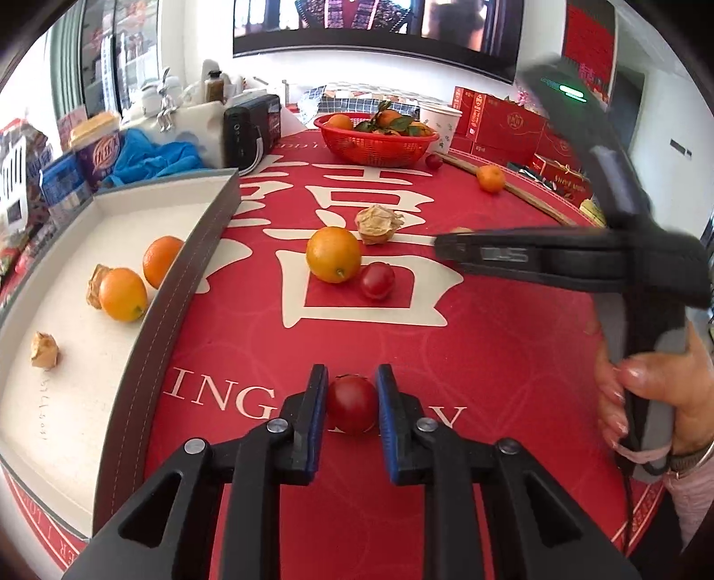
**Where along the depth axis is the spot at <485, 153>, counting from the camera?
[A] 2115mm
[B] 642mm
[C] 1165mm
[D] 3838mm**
C

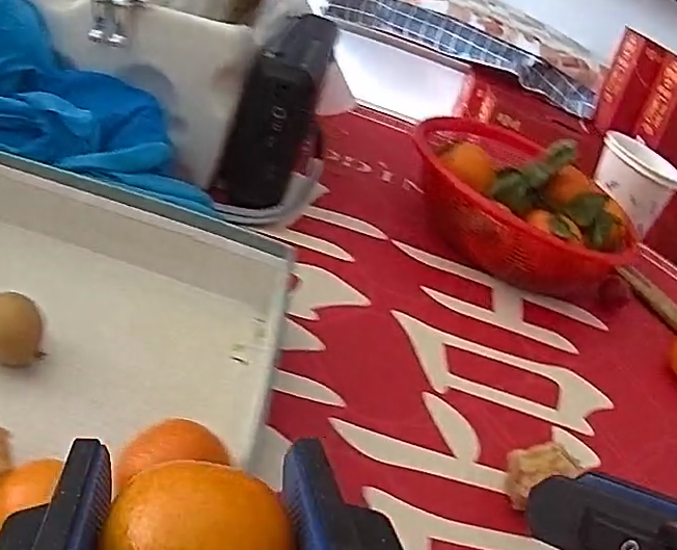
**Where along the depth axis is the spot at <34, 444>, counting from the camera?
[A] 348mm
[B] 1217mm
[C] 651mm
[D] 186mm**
D

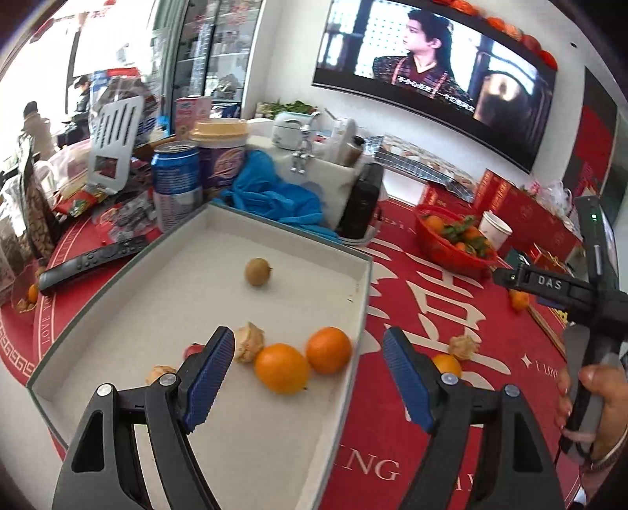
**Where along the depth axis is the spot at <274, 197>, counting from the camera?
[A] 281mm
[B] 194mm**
A

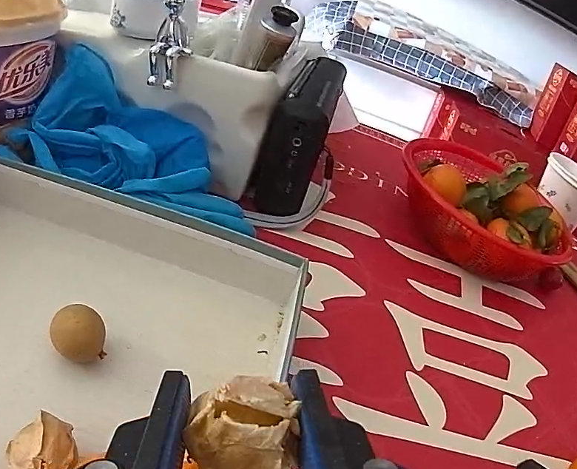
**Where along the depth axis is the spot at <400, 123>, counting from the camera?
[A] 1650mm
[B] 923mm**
A

